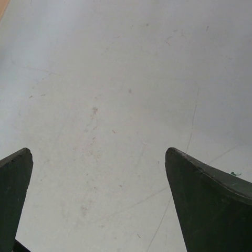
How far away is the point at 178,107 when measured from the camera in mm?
373

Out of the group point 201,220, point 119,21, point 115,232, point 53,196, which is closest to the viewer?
point 201,220

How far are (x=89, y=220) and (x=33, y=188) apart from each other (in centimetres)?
12.2

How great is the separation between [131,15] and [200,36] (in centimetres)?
14.1

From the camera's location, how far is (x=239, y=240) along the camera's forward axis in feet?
0.249

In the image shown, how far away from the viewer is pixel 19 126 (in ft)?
1.444

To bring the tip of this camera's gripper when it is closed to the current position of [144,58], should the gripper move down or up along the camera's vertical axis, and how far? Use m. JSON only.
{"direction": "up", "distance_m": 0.140}

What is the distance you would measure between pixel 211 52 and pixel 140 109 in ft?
0.478

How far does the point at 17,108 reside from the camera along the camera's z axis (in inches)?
17.92

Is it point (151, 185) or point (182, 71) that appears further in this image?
point (182, 71)

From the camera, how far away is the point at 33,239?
1.206ft

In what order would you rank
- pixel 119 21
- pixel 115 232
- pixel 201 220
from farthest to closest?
pixel 119 21 > pixel 115 232 > pixel 201 220

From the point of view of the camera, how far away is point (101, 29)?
0.455 m

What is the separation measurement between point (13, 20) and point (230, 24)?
1.599ft

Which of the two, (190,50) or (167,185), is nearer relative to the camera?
(167,185)

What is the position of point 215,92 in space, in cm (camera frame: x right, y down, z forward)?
(13.7, -5.1, 36.6)

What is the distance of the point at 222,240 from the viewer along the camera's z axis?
0.085 metres

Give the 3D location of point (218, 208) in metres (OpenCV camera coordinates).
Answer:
(0.034, 0.031, 0.088)

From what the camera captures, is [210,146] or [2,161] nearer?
[2,161]

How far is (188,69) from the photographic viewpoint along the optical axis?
0.388 metres

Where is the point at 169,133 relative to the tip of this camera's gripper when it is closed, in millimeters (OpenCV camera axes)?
(85, -7, 217)

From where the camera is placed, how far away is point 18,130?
17.23 inches

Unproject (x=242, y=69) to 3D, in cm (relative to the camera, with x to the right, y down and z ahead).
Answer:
(17.6, -8.7, 36.6)

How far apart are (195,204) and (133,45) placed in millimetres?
369

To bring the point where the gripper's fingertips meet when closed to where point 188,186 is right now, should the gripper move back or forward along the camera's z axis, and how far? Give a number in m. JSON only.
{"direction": "back", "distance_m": 0.033}

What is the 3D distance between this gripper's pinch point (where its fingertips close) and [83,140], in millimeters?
255

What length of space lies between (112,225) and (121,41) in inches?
12.96
